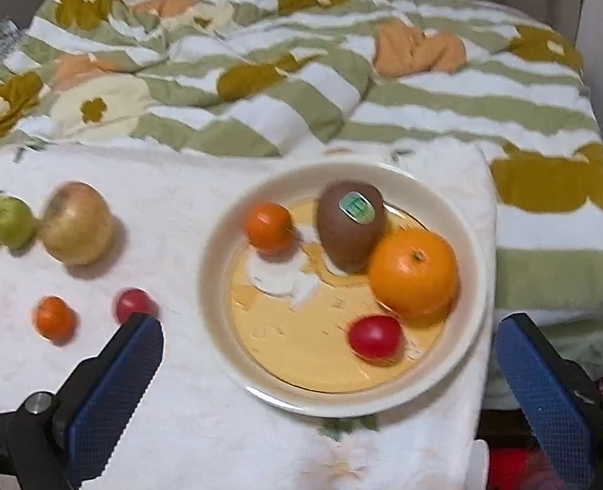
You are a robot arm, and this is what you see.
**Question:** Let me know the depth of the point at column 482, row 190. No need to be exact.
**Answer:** 31 centimetres.

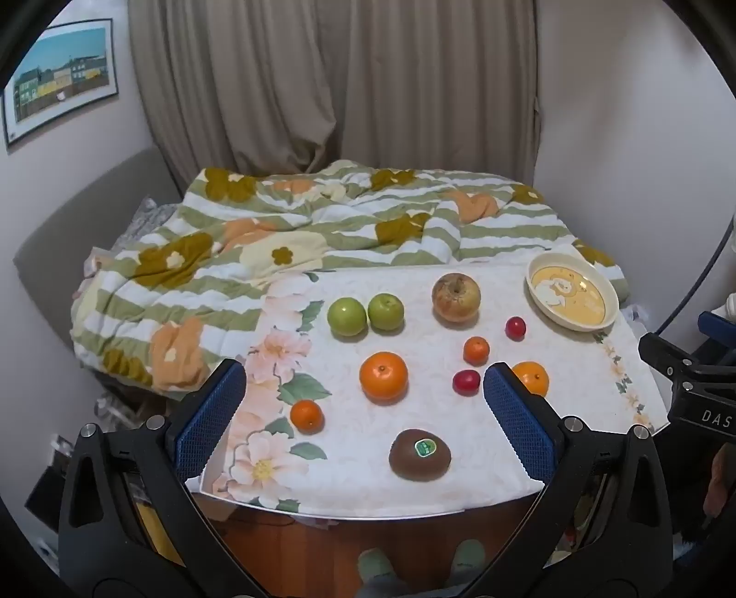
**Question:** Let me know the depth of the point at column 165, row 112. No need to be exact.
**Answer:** 105 centimetres.

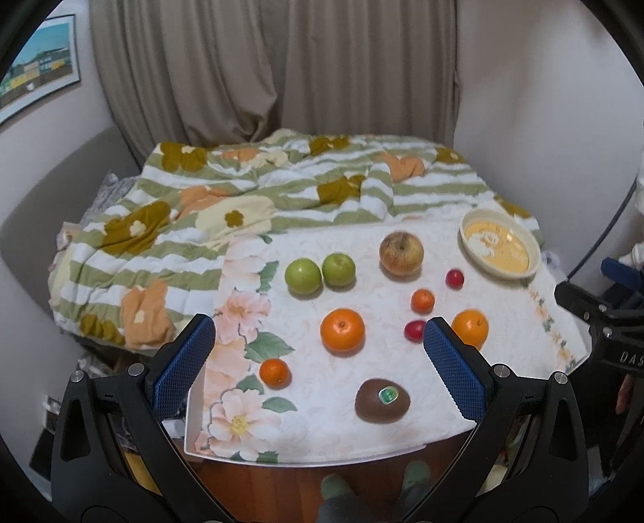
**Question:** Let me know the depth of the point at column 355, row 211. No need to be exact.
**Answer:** 72 centimetres.

